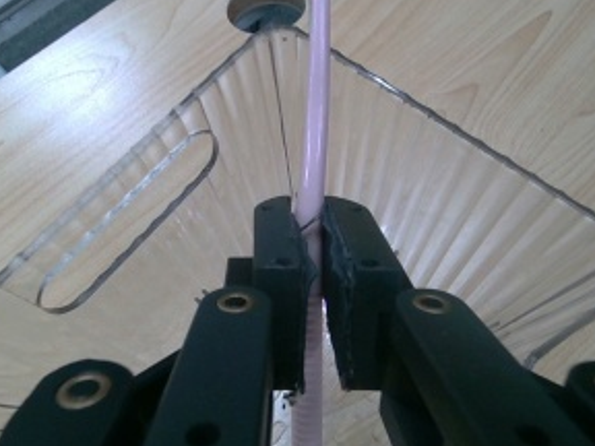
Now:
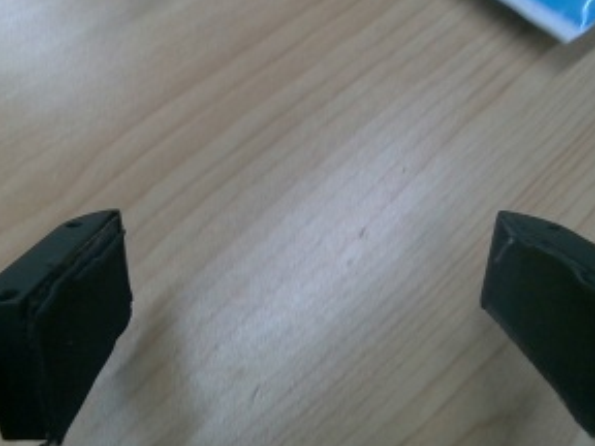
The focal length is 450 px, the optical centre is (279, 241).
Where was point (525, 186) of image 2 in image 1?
out of view
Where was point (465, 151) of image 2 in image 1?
out of view
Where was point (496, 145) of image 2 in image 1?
out of view
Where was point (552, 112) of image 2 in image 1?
out of view
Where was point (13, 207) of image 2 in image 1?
out of view
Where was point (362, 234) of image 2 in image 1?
out of view
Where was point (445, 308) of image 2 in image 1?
out of view
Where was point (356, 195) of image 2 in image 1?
out of view
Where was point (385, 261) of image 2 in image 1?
out of view
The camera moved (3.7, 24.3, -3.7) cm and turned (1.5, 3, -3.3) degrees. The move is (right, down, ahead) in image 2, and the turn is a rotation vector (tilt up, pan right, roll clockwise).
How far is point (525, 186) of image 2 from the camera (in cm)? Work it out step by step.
Same point in image 1: out of view, so can't triangulate
Depth ≈ 13.1 cm
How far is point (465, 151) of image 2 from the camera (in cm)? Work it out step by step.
Same point in image 1: out of view, so can't triangulate
Depth ≈ 13.7 cm
